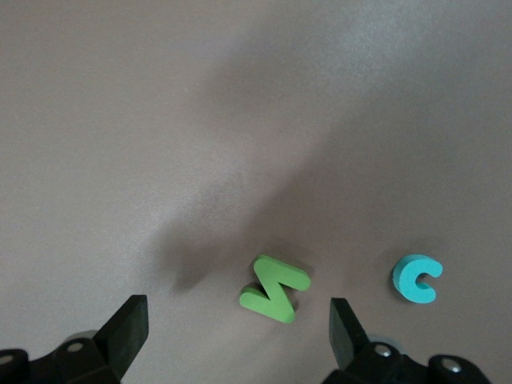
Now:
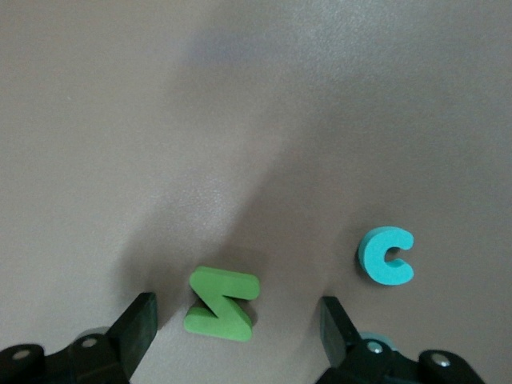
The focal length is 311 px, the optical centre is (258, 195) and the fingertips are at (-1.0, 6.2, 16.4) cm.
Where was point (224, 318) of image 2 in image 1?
[275, 300]
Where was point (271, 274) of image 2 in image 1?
[319, 273]
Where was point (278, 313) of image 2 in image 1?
[319, 305]
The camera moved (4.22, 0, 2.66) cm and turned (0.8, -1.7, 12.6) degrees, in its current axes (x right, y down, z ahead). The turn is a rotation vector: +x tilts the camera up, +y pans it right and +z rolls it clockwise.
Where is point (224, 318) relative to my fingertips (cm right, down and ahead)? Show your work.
In image 1: (275, 300)
Lens distortion: small
With the camera's turn undone = (275, 300) rotated by (-0.8, 1.7, -12.6) degrees = (307, 298)
Shift in x = 307 − 224 = 83 px
Pixels from centre = 307 − 258 = 49 px
Depth = (focal length × move right − pixels from centre × move ahead) ÷ shift = (311 × 4.22 − 49 × 2.66) ÷ 83 = (1312.42 − 130.34) ÷ 83 = 1182.08 ÷ 83 = 14.2 cm
Right of the camera = (x − centre x) × depth ÷ focal length = (224 − 258) × 14.2 ÷ 311 = -1.6 cm
Down from the camera = (y − centre y) × depth ÷ focal length = (318 − 195) × 14.2 ÷ 311 = 5.6 cm
Offset = (right, down, depth) − fingertips = (-1.6, 5.6, 14.2) − (-1.0, 6.2, 16.4) = (-0.6, -0.6, -2.2) cm
Would closing now pinch that exact spot? yes
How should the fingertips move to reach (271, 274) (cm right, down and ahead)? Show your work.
In image 1: (319, 273)
Lens distortion: small
With the camera's turn undone = (319, 273) rotated by (-0.8, 1.7, -12.6) degrees = (345, 262)
Shift in x = 345 − 271 = 74 px
Pixels from centre = 345 − 258 = 87 px
Depth = (focal length × move right − pixels from centre × move ahead) ÷ shift = (311 × 4.22 − 87 × 2.66) ÷ 74 = (1312.42 − 231.42) ÷ 74 = 1081 ÷ 74 = 14.6 cm
Right of the camera = (x − centre x) × depth ÷ focal length = (271 − 258) × 14.6 ÷ 311 = 0.6 cm
Down from the camera = (y − centre y) × depth ÷ focal length = (274 − 195) × 14.6 ÷ 311 = 3.7 cm
Offset = (right, down, depth) − fingertips = (0.6, 3.7, 14.6) − (-1.0, 6.2, 16.4) = (1.6, -2.5, -1.8) cm
Would closing now pinch that exact spot? no
